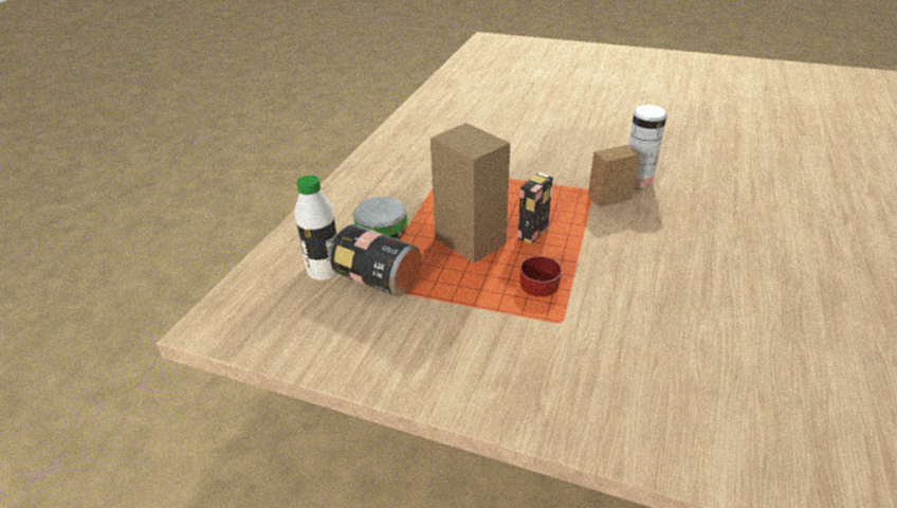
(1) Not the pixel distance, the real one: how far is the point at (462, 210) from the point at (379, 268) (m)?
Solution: 0.15
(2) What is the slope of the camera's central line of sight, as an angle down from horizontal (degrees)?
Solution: 37
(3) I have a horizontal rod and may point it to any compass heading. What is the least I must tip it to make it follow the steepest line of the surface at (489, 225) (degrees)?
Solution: 90
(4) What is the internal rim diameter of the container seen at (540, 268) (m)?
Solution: 0.05
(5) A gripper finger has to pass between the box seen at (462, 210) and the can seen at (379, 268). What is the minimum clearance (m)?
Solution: 0.08
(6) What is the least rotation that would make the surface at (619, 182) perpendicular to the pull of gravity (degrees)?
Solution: 90
